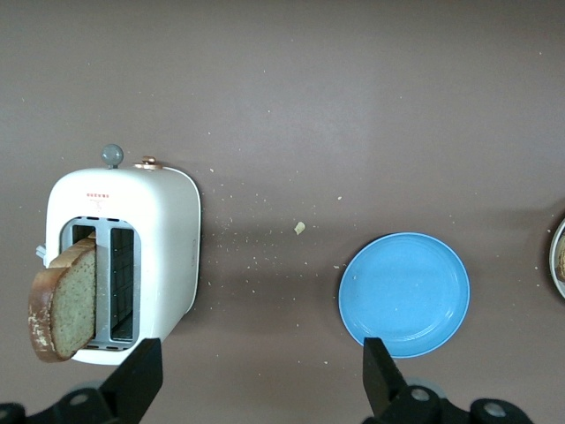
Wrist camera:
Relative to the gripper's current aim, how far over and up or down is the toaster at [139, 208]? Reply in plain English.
You'd go 0.143 meters left and 0.053 meters up.
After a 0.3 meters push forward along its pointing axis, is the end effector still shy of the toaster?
no
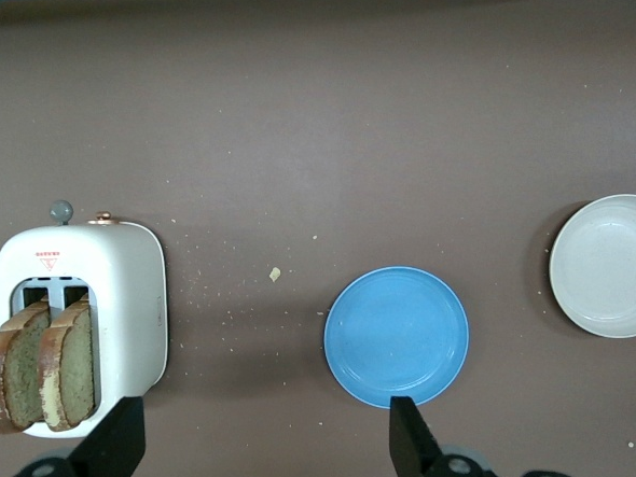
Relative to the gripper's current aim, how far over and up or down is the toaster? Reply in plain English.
You'd go 0.179 meters left and 0.027 meters up.
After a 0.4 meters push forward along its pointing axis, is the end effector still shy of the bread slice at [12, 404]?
no
